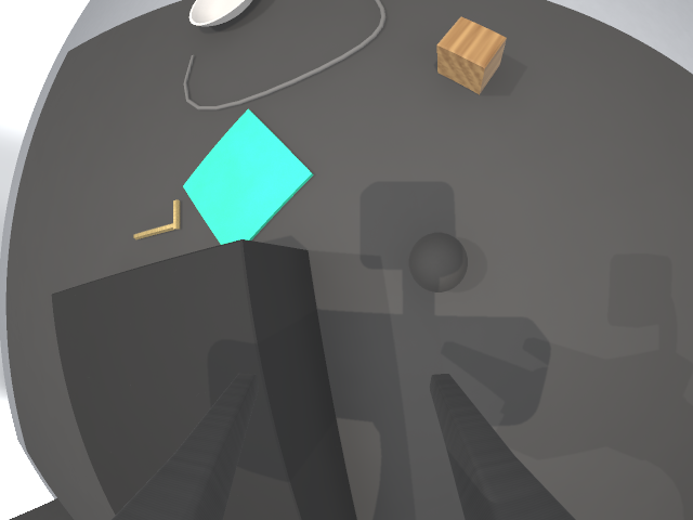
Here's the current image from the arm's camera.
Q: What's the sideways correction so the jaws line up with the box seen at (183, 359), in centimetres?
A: left by 7.6 cm
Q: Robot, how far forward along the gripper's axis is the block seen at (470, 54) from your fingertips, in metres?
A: 0.090 m
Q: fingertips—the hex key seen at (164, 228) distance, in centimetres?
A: 20.4 cm
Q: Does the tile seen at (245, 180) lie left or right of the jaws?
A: left
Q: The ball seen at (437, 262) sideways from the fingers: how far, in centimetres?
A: right by 4.3 cm
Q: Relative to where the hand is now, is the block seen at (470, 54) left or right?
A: right
